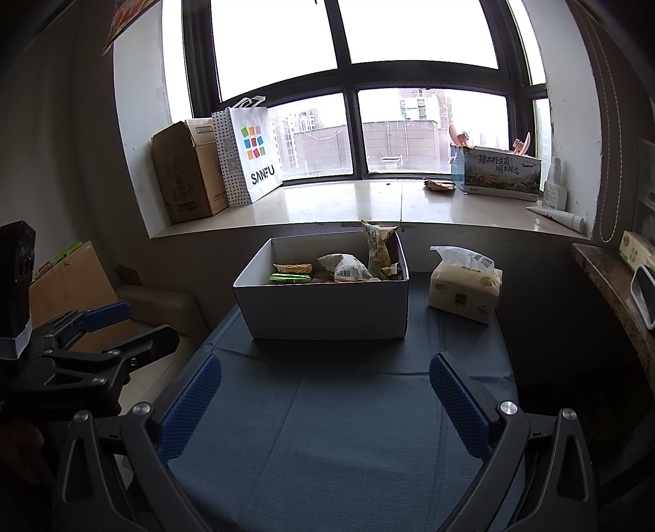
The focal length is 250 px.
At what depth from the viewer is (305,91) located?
33.59 inches

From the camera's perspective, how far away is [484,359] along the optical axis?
33.7 cm

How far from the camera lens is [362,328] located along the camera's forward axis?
41.5 cm

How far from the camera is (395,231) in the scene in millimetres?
509

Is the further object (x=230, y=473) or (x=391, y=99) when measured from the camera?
(x=391, y=99)

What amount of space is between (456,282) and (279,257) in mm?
394

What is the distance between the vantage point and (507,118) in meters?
0.67

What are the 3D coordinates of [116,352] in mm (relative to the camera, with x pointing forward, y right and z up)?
(102, -115, -39)

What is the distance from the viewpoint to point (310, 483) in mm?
233

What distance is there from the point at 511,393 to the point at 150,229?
3.864 ft

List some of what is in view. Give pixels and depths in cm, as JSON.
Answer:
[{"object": "tissue pack", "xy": [467, 287], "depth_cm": 39.4}, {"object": "tall packet", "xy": [379, 244], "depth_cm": 47.7}, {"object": "blue table cloth", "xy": [340, 442], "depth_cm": 27.8}, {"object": "pale bag", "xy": [348, 268], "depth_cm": 42.5}, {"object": "white cardboard box", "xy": [328, 309], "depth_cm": 40.2}]

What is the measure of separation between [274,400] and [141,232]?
2.971 ft

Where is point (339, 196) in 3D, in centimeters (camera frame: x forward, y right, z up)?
(78.7, 5.4, 28.4)

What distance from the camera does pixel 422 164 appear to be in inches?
37.07

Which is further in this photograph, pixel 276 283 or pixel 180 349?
pixel 180 349

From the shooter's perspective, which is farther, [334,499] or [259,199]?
[259,199]

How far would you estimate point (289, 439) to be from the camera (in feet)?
0.95

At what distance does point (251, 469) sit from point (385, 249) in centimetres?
43.6
